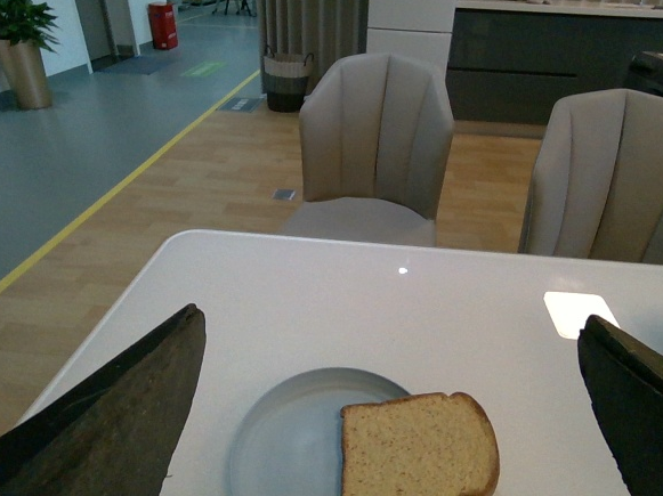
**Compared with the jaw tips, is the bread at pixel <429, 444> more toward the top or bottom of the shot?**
bottom

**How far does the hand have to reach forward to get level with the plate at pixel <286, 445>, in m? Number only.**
0.203

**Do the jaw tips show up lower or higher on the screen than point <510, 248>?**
lower

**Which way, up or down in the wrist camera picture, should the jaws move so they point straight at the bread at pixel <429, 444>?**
down

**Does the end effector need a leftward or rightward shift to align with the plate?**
left

